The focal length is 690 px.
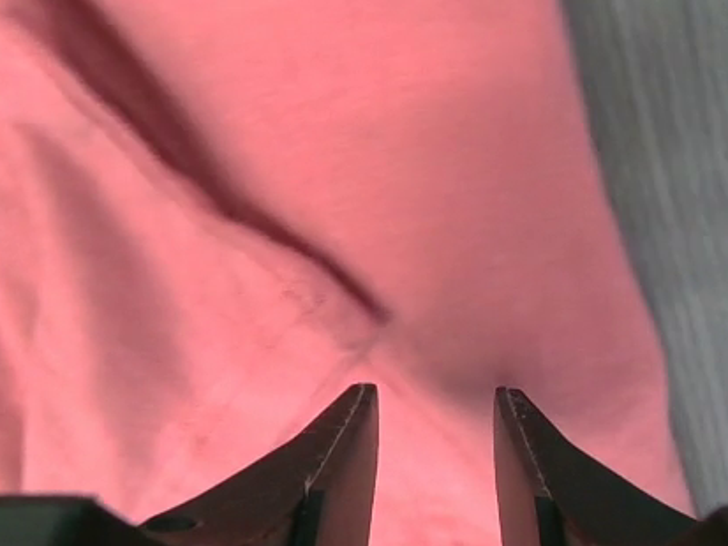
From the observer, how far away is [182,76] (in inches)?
6.04

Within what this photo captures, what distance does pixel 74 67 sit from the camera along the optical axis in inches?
6.12

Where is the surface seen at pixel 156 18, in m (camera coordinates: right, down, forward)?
(-0.042, -0.052, 0.150)

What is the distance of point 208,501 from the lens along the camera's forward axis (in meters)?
0.085

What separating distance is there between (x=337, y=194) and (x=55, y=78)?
64mm

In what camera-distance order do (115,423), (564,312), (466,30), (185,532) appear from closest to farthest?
(185,532) → (466,30) → (564,312) → (115,423)

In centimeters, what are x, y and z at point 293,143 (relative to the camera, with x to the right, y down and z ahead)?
(-1.4, -2.7, 15.1)

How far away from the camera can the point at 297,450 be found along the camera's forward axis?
0.344ft

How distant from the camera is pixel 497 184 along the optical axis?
145 millimetres

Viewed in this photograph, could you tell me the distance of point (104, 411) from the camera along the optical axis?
0.187 m

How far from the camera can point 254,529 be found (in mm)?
73

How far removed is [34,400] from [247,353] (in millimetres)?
66

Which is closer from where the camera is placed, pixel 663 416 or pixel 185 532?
pixel 185 532

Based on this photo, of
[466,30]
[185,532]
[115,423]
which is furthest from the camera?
[115,423]

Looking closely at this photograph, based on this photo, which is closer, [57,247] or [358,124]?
[358,124]

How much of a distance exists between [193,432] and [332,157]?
87mm

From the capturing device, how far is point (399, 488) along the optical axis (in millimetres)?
194

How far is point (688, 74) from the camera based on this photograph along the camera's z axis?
148mm

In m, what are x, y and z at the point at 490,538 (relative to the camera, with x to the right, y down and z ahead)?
(0.038, 0.079, 0.198)

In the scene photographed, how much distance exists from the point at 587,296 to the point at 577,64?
0.170ft

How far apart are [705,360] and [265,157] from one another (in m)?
0.125

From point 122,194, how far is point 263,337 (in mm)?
46

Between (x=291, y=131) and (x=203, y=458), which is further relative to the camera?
(x=203, y=458)
